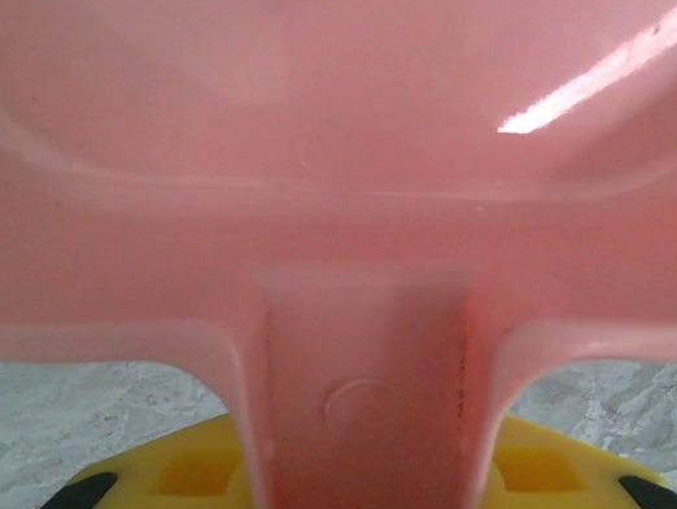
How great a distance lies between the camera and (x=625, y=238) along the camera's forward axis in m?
0.061

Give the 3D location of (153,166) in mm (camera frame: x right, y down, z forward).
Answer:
(-27, -13, 75)

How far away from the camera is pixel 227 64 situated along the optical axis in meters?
0.070

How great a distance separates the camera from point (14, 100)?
0.237 ft

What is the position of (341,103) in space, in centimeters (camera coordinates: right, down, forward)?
(0.0, -2.2, 7.2)

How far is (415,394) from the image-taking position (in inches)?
2.20

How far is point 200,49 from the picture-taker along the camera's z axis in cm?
7.0

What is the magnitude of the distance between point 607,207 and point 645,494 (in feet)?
0.118

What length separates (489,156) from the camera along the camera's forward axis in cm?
7.3

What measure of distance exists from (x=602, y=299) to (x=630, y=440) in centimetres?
18.2

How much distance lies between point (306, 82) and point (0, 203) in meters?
0.043

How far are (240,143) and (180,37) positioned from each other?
16 millimetres

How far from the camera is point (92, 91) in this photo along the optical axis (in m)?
0.072

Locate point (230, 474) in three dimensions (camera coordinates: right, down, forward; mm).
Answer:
(-15, 31, 72)

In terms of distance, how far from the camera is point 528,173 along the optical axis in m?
0.073

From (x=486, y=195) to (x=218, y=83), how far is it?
0.136 feet

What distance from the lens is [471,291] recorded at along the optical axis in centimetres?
5.2

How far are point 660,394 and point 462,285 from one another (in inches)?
7.13
